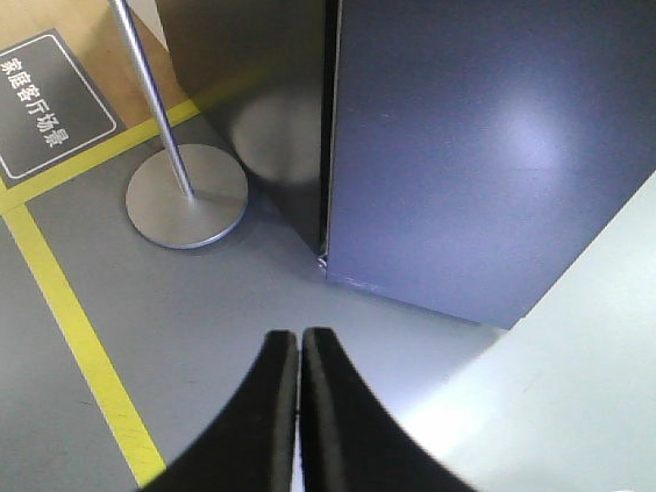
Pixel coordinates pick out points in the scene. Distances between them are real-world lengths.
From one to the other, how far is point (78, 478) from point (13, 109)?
91.2cm

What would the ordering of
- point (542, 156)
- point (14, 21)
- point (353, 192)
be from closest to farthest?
point (542, 156)
point (353, 192)
point (14, 21)

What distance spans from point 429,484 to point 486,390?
1.11 metres

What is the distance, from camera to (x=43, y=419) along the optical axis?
1.07m

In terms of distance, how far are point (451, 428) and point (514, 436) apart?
11.1cm

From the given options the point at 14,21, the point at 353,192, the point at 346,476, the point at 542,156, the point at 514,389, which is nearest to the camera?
the point at 346,476

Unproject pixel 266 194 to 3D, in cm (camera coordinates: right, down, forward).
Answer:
(-13.8, -11.4, 127.5)

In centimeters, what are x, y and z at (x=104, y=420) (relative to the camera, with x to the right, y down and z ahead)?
(-42.0, 32.7, 107.2)

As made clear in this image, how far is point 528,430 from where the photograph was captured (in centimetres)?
108.2

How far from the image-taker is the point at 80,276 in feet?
3.94

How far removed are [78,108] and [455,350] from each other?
1.06m

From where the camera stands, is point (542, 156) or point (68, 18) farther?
point (68, 18)

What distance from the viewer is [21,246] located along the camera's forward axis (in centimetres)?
123.0

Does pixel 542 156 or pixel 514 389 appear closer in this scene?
pixel 542 156

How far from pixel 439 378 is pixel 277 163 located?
0.51 meters

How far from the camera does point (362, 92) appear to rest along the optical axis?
682 millimetres

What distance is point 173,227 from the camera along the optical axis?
122.0 cm

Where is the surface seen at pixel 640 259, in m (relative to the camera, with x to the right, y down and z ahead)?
(0.639, 0.028, 1.231)

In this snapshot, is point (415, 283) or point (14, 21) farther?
point (14, 21)

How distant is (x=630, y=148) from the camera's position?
2.039 ft

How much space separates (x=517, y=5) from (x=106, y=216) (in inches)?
39.60

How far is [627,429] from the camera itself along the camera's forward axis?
1086 mm

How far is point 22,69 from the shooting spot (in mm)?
1466
